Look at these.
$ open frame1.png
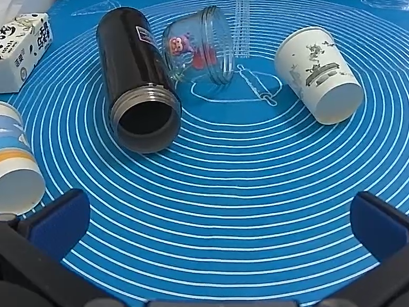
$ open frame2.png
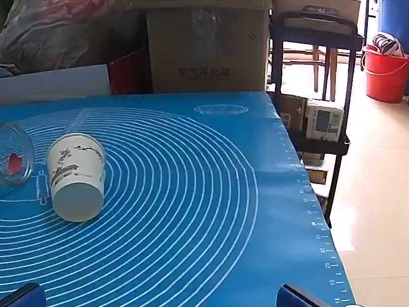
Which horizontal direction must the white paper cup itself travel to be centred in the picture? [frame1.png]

left

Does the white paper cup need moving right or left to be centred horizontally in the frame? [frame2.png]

right

